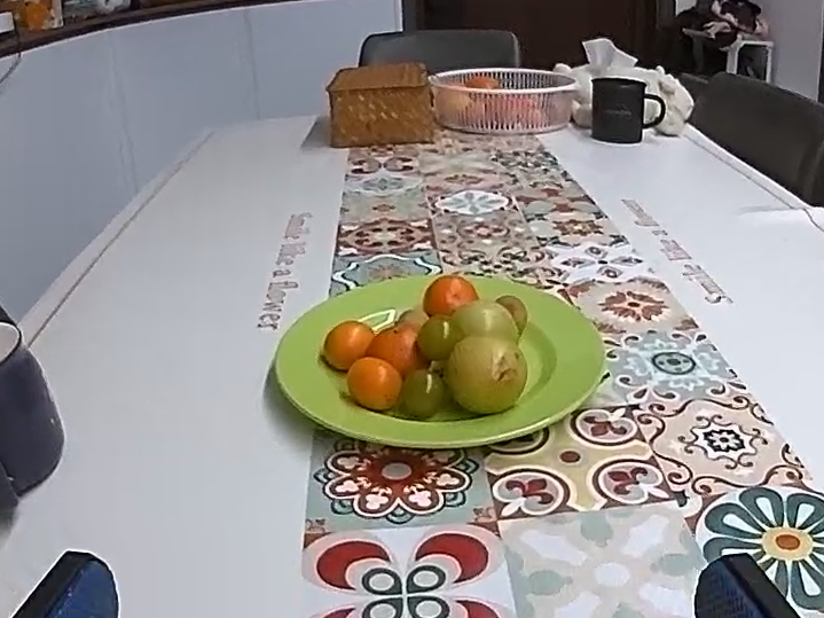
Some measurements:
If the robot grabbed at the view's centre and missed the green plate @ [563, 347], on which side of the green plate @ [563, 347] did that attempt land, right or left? Left
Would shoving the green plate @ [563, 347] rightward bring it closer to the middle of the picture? No
